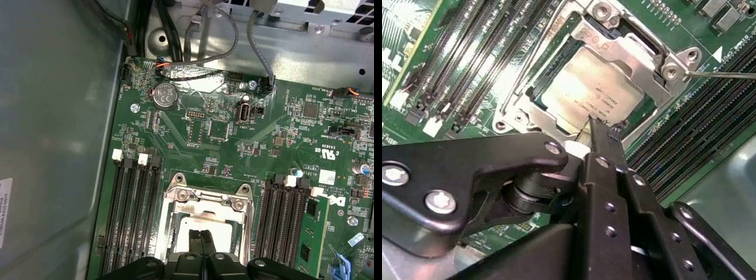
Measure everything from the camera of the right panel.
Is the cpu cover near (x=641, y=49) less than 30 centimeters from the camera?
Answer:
yes
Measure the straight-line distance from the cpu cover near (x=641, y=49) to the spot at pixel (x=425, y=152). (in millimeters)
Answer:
They're about 111 millimeters apart.
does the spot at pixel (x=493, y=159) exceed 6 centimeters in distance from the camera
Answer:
yes
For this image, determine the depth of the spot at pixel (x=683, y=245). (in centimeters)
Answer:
9.0 centimeters, roughly.
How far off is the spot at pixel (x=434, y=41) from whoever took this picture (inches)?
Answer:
The spot at pixel (x=434, y=41) sits about 6.2 inches away.
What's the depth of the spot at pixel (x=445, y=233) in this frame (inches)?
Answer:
Close to 2.6 inches.
